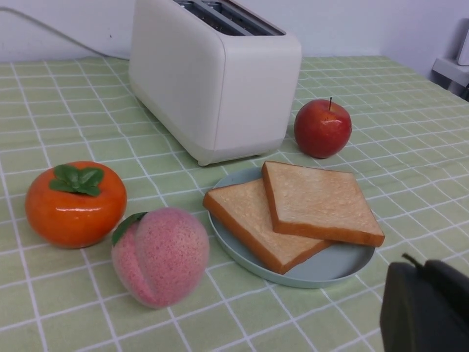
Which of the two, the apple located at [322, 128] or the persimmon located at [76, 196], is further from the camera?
The apple is further away.
